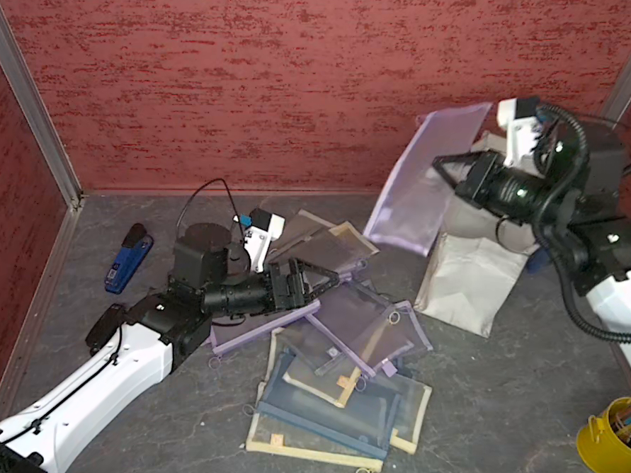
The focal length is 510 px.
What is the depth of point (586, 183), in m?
0.511
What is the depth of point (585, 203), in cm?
52.3
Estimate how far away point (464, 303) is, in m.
0.980
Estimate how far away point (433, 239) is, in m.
0.665
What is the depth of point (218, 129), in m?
1.117
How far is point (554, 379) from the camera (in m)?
0.945
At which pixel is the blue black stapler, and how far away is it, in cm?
(137, 241), 108.1 cm
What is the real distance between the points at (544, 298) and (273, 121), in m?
0.677
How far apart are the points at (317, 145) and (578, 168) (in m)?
0.701
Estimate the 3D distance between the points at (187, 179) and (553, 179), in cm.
88.1
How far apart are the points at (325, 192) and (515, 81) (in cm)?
49.0
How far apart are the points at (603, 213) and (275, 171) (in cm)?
78.6
